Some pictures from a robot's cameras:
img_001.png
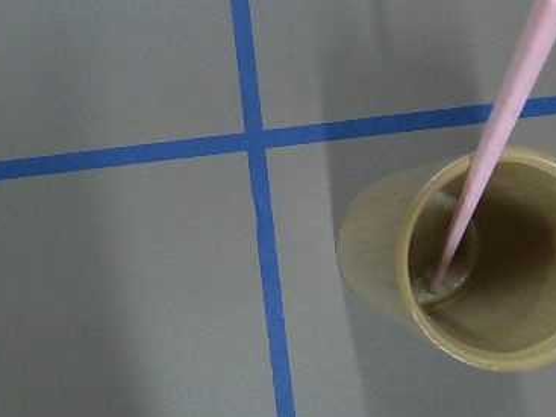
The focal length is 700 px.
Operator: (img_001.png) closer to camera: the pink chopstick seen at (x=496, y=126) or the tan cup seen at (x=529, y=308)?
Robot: the pink chopstick
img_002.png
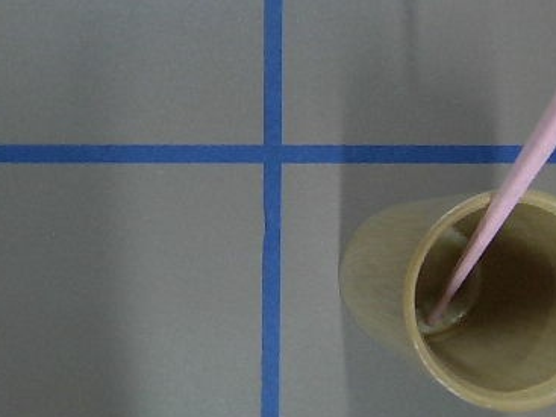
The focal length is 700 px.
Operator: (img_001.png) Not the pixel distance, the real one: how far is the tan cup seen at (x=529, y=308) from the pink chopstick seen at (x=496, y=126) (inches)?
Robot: roughly 4.0 inches
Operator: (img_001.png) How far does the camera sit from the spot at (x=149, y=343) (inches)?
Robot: roughly 14.8 inches
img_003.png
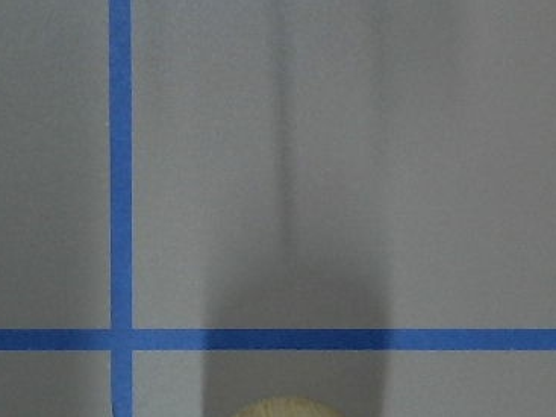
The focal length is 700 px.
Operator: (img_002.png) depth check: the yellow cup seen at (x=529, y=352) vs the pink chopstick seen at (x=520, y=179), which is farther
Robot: the yellow cup
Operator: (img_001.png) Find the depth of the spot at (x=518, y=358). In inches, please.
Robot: roughly 10.2 inches
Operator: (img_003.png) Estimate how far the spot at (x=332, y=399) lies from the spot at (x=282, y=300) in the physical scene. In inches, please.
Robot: roughly 2.0 inches
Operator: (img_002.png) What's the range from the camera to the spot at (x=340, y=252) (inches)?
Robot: roughly 15.3 inches
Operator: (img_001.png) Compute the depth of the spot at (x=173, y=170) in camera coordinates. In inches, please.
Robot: roughly 14.8 inches
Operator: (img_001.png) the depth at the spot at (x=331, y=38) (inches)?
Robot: roughly 15.1 inches
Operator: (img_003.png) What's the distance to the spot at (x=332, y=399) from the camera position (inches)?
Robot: roughly 12.9 inches
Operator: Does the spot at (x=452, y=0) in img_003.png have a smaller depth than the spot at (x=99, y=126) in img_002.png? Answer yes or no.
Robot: yes
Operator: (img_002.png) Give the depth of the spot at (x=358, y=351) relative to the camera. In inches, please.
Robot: roughly 15.3 inches
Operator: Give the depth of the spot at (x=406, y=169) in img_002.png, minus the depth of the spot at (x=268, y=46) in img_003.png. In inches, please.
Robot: 2.9 inches
